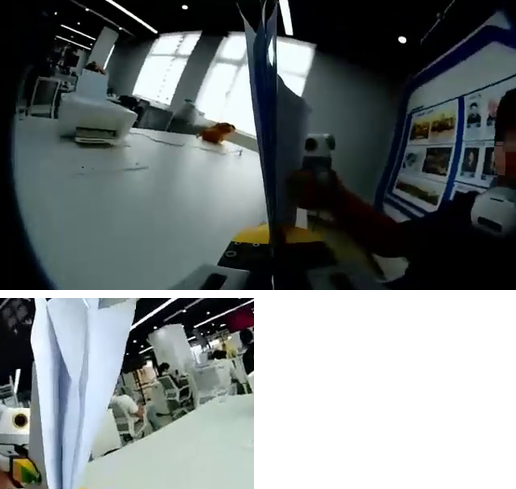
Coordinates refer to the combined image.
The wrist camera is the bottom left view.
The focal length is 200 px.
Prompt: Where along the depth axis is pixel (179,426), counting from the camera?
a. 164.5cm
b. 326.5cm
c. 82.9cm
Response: c

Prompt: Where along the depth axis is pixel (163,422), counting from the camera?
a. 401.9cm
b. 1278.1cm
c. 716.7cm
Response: a

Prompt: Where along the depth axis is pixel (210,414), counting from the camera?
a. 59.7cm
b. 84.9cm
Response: b

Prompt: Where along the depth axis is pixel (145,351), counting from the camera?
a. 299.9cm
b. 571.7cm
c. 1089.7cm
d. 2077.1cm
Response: b

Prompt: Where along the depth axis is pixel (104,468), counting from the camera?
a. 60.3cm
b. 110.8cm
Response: a

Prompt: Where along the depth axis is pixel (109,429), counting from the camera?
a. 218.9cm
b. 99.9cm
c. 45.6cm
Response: a

